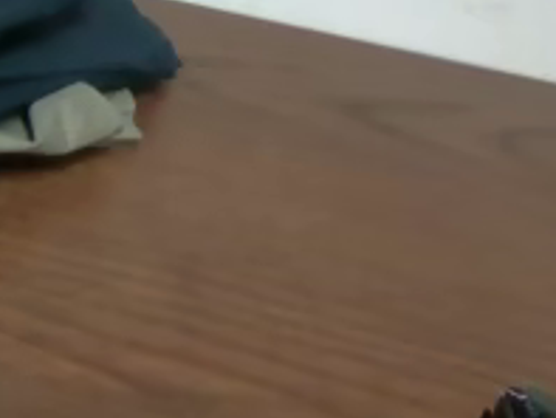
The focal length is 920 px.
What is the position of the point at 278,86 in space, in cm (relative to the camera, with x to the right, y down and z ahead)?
(-0.2, -7.2, 54.8)

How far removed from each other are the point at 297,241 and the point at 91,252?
100mm

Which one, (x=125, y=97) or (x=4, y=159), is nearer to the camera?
(x=4, y=159)

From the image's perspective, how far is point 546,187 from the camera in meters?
0.550

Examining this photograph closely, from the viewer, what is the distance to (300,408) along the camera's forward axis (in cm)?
35.0

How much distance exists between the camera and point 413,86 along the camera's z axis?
1.987ft

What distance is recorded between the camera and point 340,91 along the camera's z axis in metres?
0.571

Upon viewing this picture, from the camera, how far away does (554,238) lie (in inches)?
20.06

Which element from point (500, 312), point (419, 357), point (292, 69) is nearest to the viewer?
point (419, 357)

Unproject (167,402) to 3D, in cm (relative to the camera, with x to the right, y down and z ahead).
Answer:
(-4.0, 6.7, 32.7)

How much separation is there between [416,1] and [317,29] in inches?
2.55

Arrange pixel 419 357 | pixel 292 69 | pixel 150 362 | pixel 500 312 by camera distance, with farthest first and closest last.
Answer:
1. pixel 292 69
2. pixel 500 312
3. pixel 419 357
4. pixel 150 362

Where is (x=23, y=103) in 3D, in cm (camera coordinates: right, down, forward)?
(-10.8, -4.5, 38.0)

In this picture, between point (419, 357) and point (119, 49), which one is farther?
point (119, 49)

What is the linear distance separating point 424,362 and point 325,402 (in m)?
0.057

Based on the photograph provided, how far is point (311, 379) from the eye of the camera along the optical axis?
1.189ft

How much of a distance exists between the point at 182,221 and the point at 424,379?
0.117 meters

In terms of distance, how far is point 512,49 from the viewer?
661 millimetres

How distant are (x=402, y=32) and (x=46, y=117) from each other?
32.3 cm

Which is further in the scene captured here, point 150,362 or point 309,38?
point 309,38

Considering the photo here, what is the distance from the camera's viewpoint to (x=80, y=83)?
40.6 cm

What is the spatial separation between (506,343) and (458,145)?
0.539 feet

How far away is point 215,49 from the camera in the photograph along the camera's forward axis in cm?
56.6
